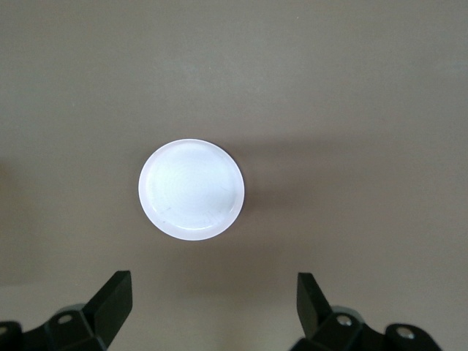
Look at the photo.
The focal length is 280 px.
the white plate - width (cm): 18.4
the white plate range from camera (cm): 50.9
